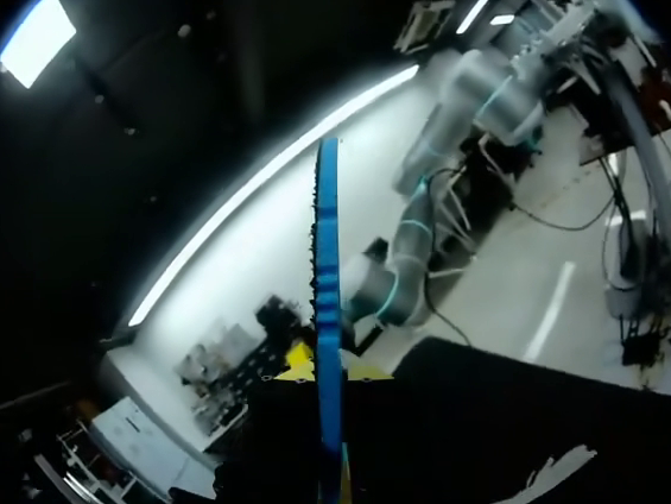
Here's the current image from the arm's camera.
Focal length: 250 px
Of pixel 309,104 and pixel 141,225, which is a longer way from the camera?
pixel 309,104
Which is more close to camera, pixel 273,151 or pixel 512,140?
pixel 512,140
depth of pixel 259,193
Round it.
3.1 m
Give me the direct distance from pixel 191,432 to pixel 343,151. Round it.
4.4 m
At what distance from the camera does pixel 191,432 appear? Round it.
2.3 m
what's the real distance pixel 512,140 to pixel 273,151
Round it.
2.8 m
